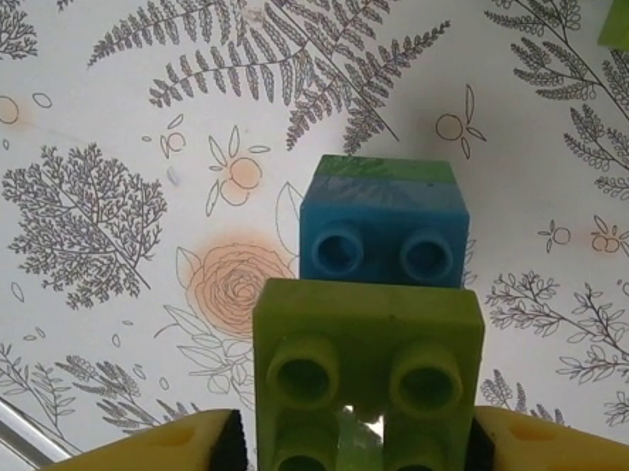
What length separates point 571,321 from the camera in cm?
18.8

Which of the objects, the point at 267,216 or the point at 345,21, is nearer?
the point at 345,21

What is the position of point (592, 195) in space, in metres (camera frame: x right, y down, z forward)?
(0.088, -0.013, 0.171)

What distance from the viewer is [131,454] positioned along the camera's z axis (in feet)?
0.25

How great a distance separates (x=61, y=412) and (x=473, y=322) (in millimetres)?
207

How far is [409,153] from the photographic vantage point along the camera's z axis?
0.17 metres

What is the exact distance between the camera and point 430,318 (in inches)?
3.08

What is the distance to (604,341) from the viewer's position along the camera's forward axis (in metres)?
0.19

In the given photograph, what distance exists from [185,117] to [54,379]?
12.3 cm

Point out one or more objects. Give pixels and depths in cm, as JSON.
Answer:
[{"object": "green toy block", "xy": [369, 365], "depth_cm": 8.1}]

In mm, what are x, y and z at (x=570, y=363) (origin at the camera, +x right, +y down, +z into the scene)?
(92, 46, 194)

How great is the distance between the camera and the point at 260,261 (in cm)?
19.5

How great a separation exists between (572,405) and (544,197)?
0.271ft

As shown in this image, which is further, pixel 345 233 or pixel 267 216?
pixel 267 216

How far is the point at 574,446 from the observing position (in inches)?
2.87

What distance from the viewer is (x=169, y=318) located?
0.683 feet

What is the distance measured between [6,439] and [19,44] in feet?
0.54

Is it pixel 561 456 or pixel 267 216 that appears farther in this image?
pixel 267 216
